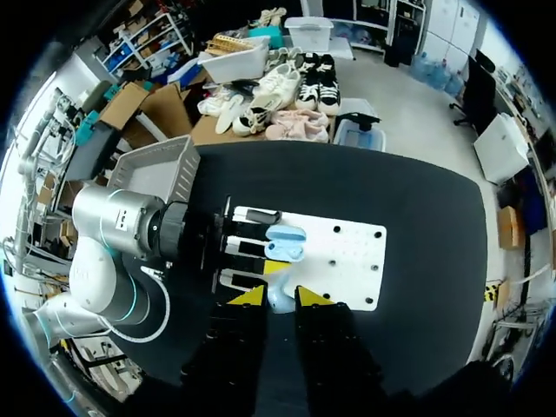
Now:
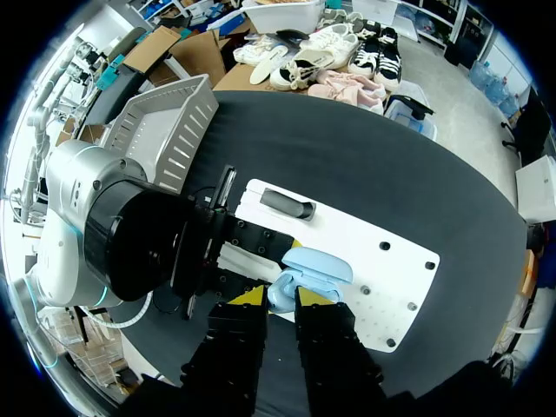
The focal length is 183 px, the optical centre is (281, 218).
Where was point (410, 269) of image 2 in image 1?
[363, 241]
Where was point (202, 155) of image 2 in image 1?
[194, 196]
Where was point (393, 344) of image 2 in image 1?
[371, 301]
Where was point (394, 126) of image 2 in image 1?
[329, 147]
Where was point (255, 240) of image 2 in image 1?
[248, 229]
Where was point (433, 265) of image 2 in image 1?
[379, 233]
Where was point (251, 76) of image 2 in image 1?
[216, 126]
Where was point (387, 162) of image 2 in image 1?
[326, 174]
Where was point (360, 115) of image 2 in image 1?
[302, 146]
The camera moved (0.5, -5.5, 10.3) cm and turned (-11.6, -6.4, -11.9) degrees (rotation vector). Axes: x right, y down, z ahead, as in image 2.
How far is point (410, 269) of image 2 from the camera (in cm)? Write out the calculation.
Match in image 1: (363, 241)
Lens distortion: too large to triangulate
Depth ≈ 19.2 cm
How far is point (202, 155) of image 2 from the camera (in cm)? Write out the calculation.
Match in image 1: (194, 196)
Lens distortion: too large to triangulate
Depth ≈ 29.0 cm
